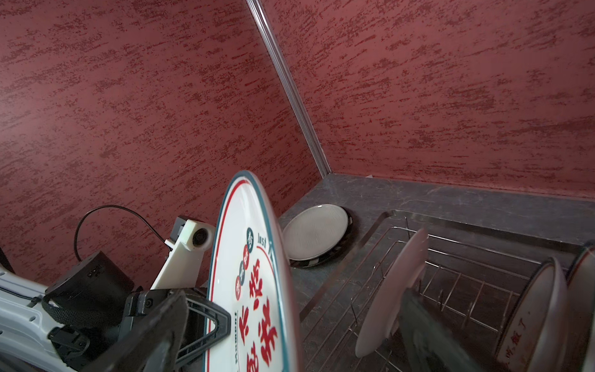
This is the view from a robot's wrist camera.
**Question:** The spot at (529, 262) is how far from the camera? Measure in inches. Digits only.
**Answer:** 14.1

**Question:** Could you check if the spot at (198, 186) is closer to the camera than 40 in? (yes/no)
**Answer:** Yes

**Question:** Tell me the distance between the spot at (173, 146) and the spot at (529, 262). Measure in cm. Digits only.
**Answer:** 83.3

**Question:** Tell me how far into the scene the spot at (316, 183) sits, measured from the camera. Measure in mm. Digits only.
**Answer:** 985

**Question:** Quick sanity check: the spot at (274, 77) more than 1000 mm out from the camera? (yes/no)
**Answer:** No

